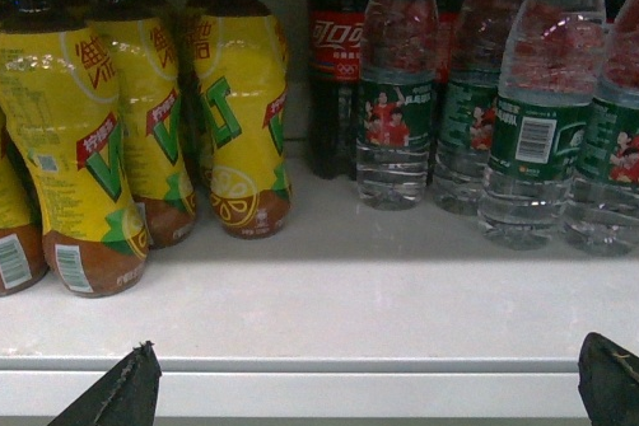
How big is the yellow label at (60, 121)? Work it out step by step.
Physical span ~ 12.0 cm
Opposite edges: (47, 33), (79, 239)
Span in the image = sqrt((79 - 47)**2 + (239 - 33)**2) = 208 px
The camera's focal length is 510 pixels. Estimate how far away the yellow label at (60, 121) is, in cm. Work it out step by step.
Depth = focal length * physical span / span in the image = 510 * 12.0 / 208 = 29.4 cm
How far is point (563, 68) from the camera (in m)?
0.338
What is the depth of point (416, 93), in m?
0.412
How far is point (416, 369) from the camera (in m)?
0.305
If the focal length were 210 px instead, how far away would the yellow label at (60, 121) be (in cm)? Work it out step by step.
Depth = focal length * physical span / span in the image = 210 * 12.0 / 208 = 12.1 cm
